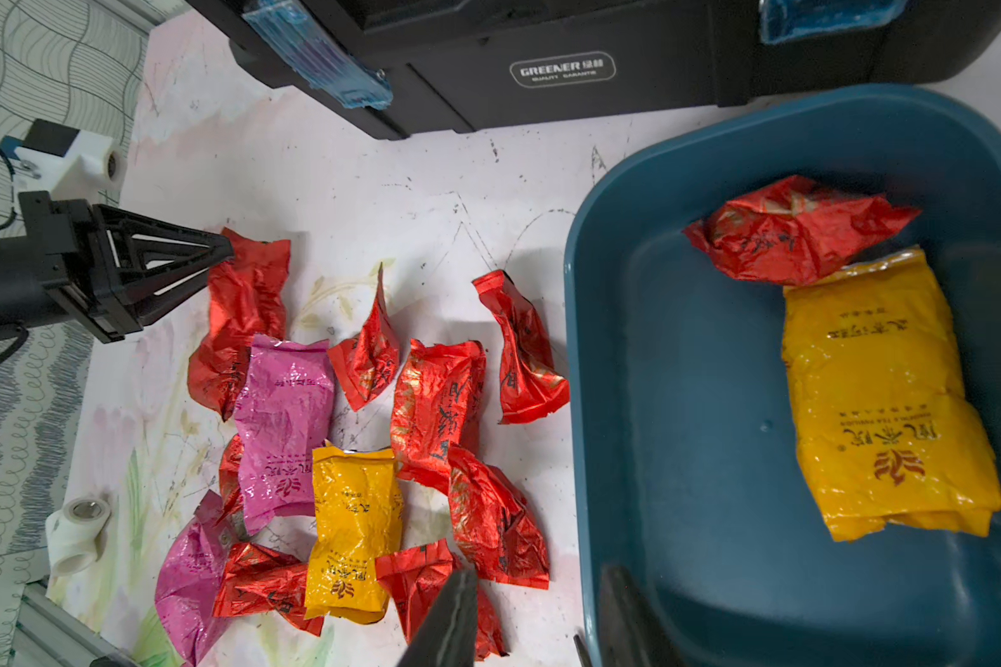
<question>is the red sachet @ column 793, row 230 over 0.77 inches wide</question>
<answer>Yes.</answer>
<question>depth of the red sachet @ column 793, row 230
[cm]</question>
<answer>18.9 centimeters.</answer>
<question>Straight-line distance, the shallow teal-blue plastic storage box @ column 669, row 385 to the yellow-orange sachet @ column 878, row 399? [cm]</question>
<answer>9.3 centimeters.</answer>
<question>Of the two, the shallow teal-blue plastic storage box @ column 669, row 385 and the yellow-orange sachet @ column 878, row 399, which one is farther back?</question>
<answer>The shallow teal-blue plastic storage box.</answer>
